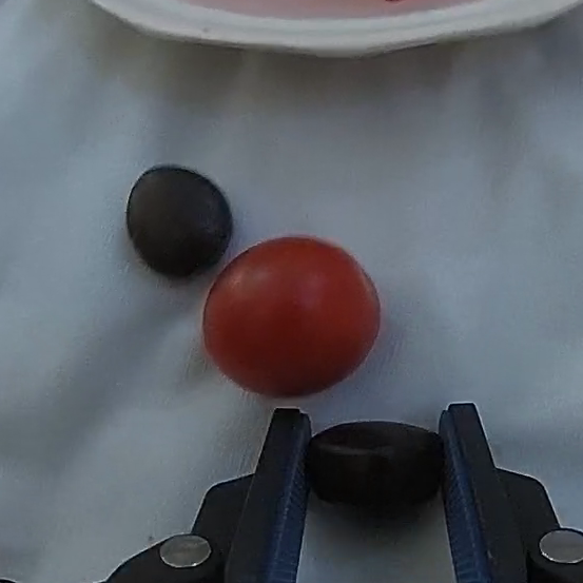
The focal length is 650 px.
> In a left-right mirrored copy of the photo, which side of the red fruit at [292, 316] is the dark berry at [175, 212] on, left or right?
1. right
2. left
1
> To reach the red fruit at [292, 316] starting at the dark berry, which would be the wrong way to move in the image, left or right?
1. right
2. left
2
